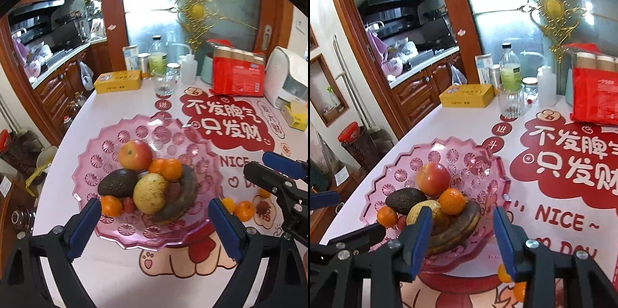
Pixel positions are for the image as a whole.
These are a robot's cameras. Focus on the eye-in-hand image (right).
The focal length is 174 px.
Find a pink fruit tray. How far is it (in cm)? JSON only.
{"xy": [410, 166], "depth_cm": 37.7}
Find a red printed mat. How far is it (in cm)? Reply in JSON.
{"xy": [581, 154], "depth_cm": 33.5}
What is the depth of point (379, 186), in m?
0.339
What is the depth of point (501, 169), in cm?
28.0
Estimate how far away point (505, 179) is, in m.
0.261
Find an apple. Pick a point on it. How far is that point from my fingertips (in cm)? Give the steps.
Where the fingertips would meet: at (464, 213), depth: about 12.9 cm
Apple: at (433, 178), depth: about 31.6 cm
Ahead = object depth - fingertip depth = 31.6 - 12.9 = 18.7 cm
Right of the fingertips: about -5.4 cm
Down from the fingertips: about -1.2 cm
Total distance = sqrt(ahead^2 + right^2 + down^2) = sqrt(18.7^2 + (-5.4)^2 + (-1.2)^2) = 19.5 cm
